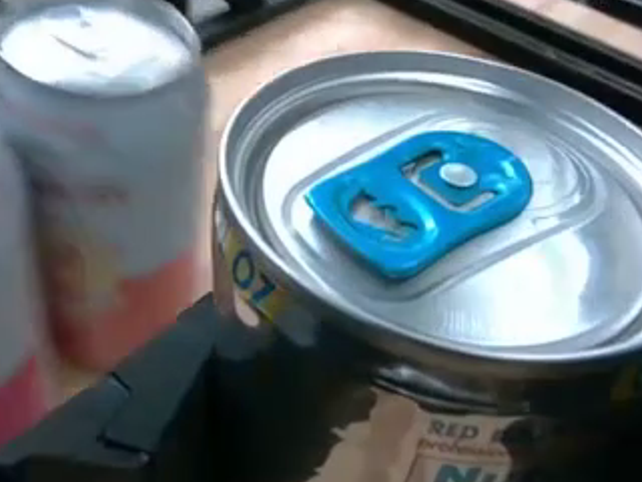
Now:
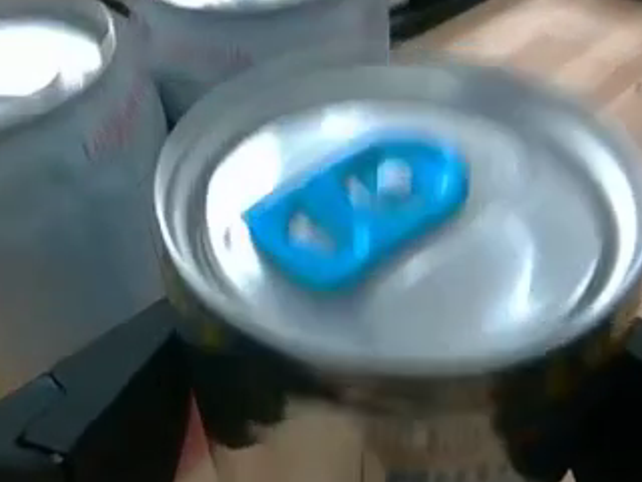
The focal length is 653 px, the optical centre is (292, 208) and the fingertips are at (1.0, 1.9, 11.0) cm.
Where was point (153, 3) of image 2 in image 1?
[5, 68]
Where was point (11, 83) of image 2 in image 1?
out of view
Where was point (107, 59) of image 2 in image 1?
out of view
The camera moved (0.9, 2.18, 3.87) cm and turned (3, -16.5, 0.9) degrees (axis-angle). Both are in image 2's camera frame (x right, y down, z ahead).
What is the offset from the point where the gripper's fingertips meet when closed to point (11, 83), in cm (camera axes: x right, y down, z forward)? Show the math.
Same point in image 1: out of view, so can't triangulate
Depth by eye ~ 11.6 cm
Right of the camera = (x - centre x) * depth / focal length = (11 - 292) * 11.6 / 653 = -5.0 cm
Down from the camera = (y - centre y) * depth / focal length = (83 - 208) * 11.6 / 653 = -2.2 cm
From the fingertips = (right, down, depth) - fingertips = (-5.0, -2.2, 11.6) - (1.0, 1.9, 11.0) = (-6.0, -4.1, 0.6) cm
Would the fingertips close on that exact spot? no
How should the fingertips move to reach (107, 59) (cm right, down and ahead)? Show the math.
Same point in image 1: out of view, so can't triangulate
Depth by eye ~ 12.3 cm
Right of the camera = (x - centre x) * depth / focal length = (107 - 292) * 12.3 / 653 = -3.5 cm
Down from the camera = (y - centre y) * depth / focal length = (59 - 208) * 12.3 / 653 = -2.8 cm
From the fingertips = (right, down, depth) - fingertips = (-3.5, -2.8, 12.3) - (1.0, 1.9, 11.0) = (-4.5, -4.7, 1.3) cm
Would the fingertips close on that exact spot? no
